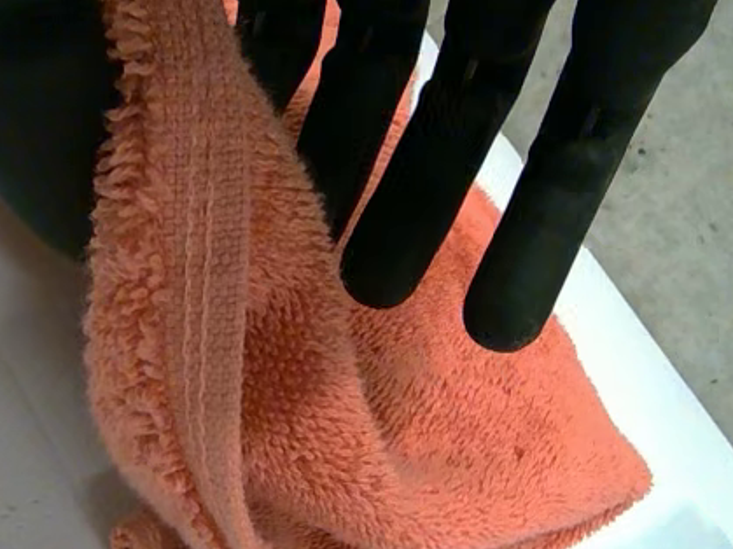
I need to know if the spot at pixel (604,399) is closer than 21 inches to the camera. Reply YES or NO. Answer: YES
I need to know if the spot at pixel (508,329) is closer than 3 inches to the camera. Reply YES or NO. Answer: NO
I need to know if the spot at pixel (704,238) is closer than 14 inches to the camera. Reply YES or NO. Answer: NO
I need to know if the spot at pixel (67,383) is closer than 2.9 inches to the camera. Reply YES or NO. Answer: NO
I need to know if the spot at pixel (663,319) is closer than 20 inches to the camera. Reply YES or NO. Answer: NO
